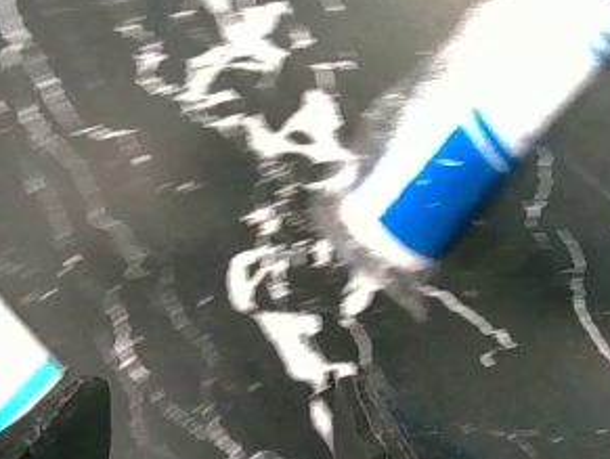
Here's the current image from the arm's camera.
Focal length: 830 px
In the depth comparison of the point at [246, 202] and the point at [365, 175], the closer one is the point at [365, 175].
Seen from the camera, the point at [32, 457] lies at a depth of 0.096 metres.
Of the point at [162, 359] and the point at [376, 53], the more remote from the camera is the point at [162, 359].
